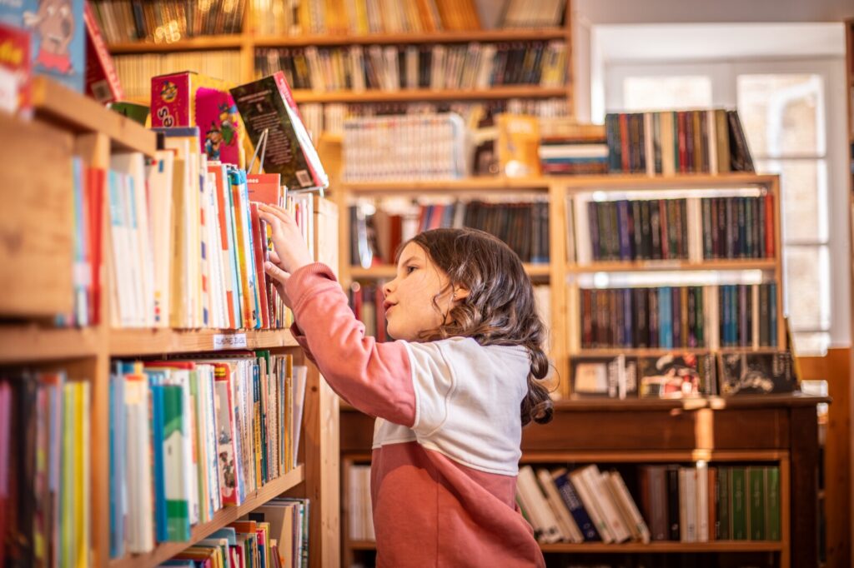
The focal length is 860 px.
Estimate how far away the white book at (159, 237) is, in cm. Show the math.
Endpoints: (160, 150), (160, 327)
Real span ≈ 21.5 cm
Span in the image = 327 − 150 = 177 px
Distance from the camera = focal length × real span / span in the image = 860 × 21.5 / 177 = 104.5 cm
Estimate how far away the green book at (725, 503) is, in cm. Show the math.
Endpoints: (724, 466), (724, 539)
Real span ≈ 22.9 cm
Span in the image = 539 − 466 = 73 px
Distance from the camera = focal length × real span / span in the image = 860 × 22.9 / 73 = 269.8 cm
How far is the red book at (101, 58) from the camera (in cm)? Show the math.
Endpoints: (85, 0), (110, 102)
Real span ≈ 16.0 cm
Span in the image = √((110 − 85)² + (102 − 0)²) = 105 px
Distance from the camera = focal length × real span / span in the image = 860 × 16.0 / 105 = 131.0 cm
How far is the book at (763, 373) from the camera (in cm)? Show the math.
Endpoints: (719, 374), (795, 371)
Real span ≈ 24.4 cm
Span in the image = √((795 − 719)² + (374 − 371)²) = 76 px
Distance from the camera = focal length × real span / span in the image = 860 × 24.4 / 76 = 276.1 cm
